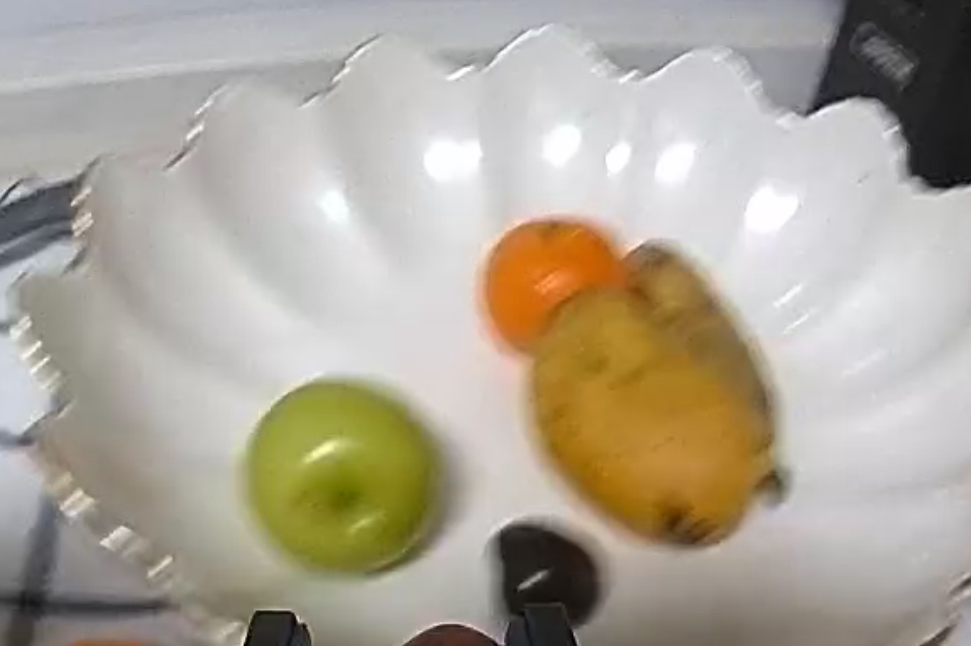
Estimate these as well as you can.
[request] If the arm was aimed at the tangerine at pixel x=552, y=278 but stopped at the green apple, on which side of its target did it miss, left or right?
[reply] Left
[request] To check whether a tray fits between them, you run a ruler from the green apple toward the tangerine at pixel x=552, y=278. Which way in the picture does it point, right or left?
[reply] Right
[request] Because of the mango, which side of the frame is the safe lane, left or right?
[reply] Left
